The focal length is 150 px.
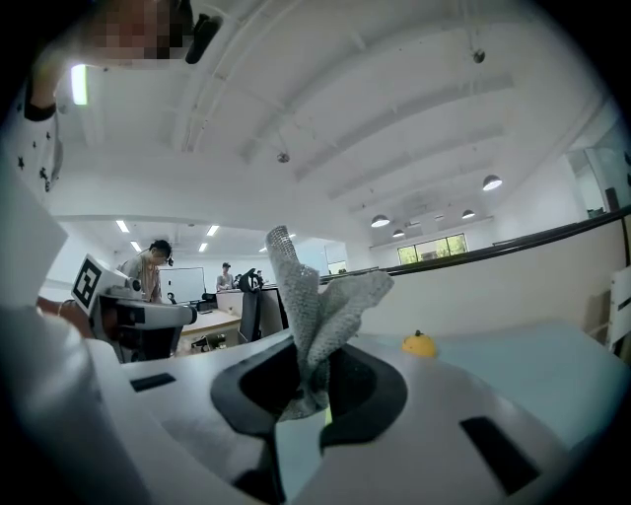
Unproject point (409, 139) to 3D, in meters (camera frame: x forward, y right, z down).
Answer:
(2.533, 2.166, -2.677)

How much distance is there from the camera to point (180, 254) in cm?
418.9

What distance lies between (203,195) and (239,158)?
3.513 ft

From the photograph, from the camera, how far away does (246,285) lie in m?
0.927

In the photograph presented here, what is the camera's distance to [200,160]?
6.617 ft

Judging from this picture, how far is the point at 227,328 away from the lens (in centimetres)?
108.7

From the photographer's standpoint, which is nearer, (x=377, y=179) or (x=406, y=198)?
(x=377, y=179)

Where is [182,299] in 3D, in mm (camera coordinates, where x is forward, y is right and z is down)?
(2766, -3147, 1027)

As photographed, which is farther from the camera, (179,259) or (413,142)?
(179,259)

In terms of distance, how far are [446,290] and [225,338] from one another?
4.707 ft

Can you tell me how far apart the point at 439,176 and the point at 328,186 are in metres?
3.569

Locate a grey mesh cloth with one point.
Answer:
[315, 297]

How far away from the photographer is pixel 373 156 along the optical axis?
3116mm

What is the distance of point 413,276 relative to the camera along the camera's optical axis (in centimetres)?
45.5

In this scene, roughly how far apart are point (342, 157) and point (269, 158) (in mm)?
1681

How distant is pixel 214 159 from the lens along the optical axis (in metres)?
2.188

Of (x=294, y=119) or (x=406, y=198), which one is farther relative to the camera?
(x=406, y=198)

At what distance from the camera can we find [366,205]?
4.932 meters
